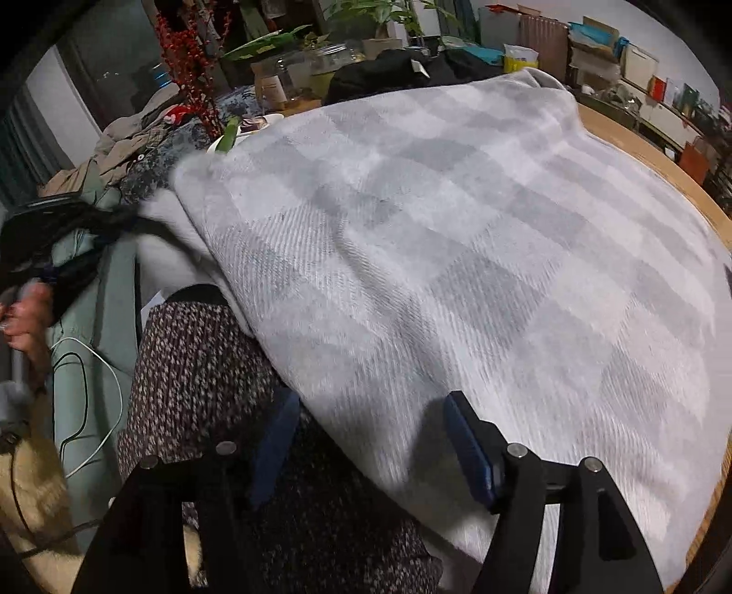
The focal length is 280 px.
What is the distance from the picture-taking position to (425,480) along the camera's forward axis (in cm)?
9.8

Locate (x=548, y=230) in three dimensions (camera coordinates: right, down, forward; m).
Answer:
(0.121, -0.059, 0.154)

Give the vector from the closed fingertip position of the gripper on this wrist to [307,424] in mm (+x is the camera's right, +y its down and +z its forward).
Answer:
(-29, 11, -13)

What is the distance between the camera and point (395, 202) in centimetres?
15.8

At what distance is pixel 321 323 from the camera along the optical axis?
0.410 ft

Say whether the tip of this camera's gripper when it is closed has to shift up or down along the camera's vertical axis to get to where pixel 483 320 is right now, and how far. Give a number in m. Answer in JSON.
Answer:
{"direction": "up", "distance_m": 0.035}

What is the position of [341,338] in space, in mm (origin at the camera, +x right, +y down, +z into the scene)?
(-12, 9, 122)

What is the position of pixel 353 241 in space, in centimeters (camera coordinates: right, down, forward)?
(-0.8, -4.0, 14.1)

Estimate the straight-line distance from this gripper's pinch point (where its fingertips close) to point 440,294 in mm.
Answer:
57

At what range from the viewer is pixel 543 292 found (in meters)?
0.130

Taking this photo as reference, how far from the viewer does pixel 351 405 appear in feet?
0.365

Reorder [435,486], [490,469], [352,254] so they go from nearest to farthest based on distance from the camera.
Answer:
[490,469] → [435,486] → [352,254]

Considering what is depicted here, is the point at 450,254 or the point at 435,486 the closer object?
the point at 435,486

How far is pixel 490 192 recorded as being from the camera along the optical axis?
0.168m

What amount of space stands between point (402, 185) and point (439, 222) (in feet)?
0.120

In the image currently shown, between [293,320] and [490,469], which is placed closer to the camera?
[490,469]

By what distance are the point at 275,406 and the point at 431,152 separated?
195mm

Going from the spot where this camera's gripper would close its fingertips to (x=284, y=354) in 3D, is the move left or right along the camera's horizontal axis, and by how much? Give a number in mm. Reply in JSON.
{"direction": "left", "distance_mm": 39}

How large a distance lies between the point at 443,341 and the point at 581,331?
82 millimetres

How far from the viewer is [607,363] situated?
10.8 centimetres

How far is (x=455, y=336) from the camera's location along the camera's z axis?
11.8cm

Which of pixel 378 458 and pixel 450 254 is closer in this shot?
pixel 378 458

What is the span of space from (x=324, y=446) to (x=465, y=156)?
0.699ft

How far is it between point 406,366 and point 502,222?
0.376 ft

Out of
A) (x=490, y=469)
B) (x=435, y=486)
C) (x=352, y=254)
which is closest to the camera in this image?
(x=490, y=469)

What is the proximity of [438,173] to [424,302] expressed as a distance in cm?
10.5

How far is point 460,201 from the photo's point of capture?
0.162 meters
